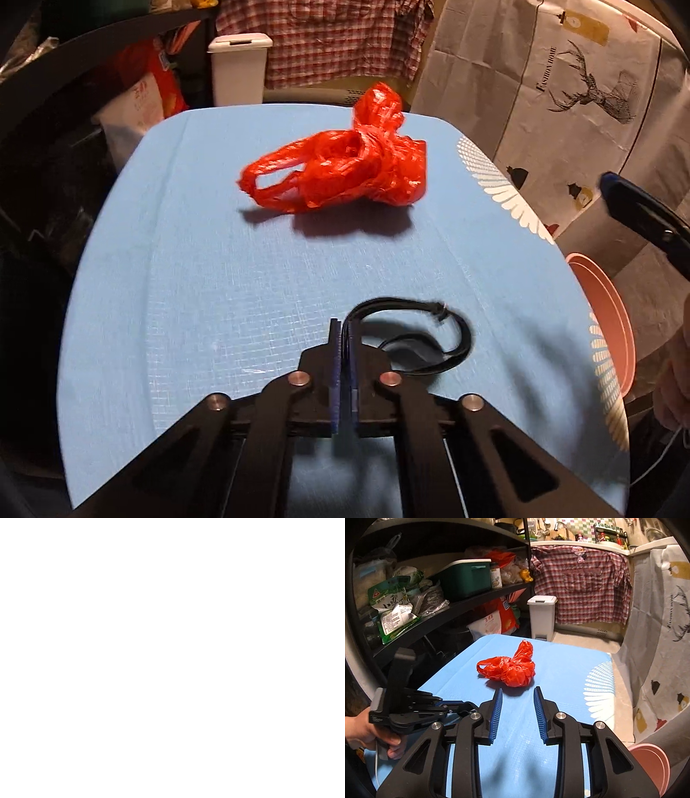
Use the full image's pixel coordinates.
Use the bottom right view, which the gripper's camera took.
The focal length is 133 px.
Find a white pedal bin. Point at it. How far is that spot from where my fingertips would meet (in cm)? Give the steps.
Where the fingertips would meet: at (518, 696), depth ~ 12.9 cm
White pedal bin: at (542, 617), depth ~ 90.7 cm
Ahead = object depth - fingertip depth = 90.7 - 12.9 = 77.8 cm
Right of the fingertips ~ 17.9 cm
Down from the fingertips ~ -33.8 cm
Distance = sqrt(ahead**2 + right**2 + down**2) = sqrt(77.8**2 + 17.9**2 + (-33.8)**2) = 86.7 cm
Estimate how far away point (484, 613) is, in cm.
67.0
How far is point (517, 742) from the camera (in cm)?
18.7
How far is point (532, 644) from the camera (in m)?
0.425
